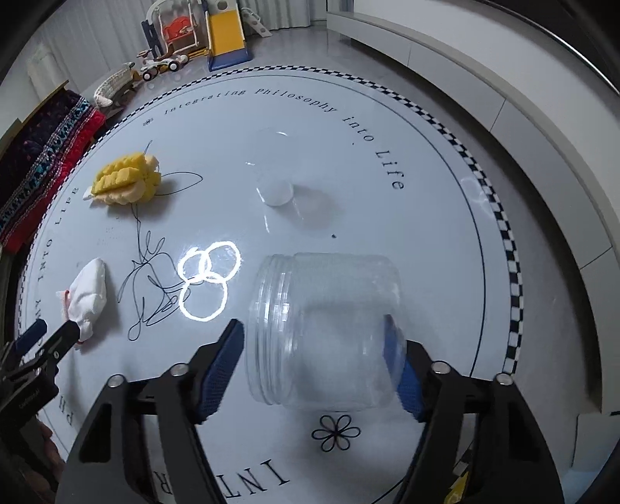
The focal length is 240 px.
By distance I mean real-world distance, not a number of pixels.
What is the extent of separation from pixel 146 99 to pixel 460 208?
7.850 feet

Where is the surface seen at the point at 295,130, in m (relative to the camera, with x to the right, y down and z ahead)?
(-0.018, -0.158, 0.256)

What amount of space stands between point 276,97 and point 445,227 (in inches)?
11.77

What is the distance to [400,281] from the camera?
0.174 metres

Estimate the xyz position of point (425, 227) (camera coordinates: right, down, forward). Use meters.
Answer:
(0.103, -0.030, 0.193)

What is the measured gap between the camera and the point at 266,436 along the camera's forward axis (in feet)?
0.431

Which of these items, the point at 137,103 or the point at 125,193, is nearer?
the point at 125,193

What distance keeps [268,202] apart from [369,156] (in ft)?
0.391

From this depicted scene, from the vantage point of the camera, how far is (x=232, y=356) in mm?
97

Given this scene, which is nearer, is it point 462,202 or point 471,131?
point 462,202

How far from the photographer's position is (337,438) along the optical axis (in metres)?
0.129

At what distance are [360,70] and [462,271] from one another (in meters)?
1.722

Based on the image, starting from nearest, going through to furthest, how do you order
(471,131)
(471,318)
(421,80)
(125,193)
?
1. (471,318)
2. (125,193)
3. (471,131)
4. (421,80)

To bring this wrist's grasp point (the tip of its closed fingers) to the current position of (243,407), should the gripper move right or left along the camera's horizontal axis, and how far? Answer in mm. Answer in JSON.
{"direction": "left", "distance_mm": 48}

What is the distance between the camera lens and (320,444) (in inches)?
5.04

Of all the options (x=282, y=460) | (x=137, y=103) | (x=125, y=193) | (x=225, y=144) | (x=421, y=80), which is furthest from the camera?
(x=137, y=103)

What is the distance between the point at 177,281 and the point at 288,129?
0.211 m

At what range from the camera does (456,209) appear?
20.0 cm

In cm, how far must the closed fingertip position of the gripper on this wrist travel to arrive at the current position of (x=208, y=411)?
7.5

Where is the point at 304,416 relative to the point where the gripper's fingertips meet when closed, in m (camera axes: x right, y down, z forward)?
(-0.005, 0.069, 0.008)

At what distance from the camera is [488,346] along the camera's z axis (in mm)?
146

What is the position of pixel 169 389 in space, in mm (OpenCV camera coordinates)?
(-47, 43, 61)

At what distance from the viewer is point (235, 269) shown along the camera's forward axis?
184 millimetres

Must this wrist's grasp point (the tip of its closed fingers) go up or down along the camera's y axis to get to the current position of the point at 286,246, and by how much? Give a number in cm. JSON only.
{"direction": "up", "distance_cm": 4.8}

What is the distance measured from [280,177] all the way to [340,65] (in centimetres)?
172.0

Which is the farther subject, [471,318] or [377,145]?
[377,145]

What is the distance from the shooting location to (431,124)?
0.854 ft
